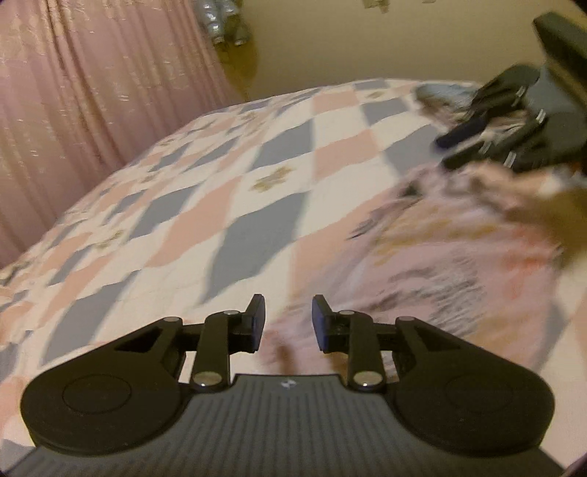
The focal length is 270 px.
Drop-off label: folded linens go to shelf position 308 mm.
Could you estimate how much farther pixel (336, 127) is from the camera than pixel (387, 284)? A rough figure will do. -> 356 mm.
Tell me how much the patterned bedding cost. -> I can't tell what the bedding cost from a photo.
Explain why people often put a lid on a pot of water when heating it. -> A lid traps heat and steam, so the water boils sooner.
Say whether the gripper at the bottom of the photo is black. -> Yes, it is black.
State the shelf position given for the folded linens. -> The folded linens go to shelf position 308 mm.
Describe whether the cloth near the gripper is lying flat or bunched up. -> Bunched up.
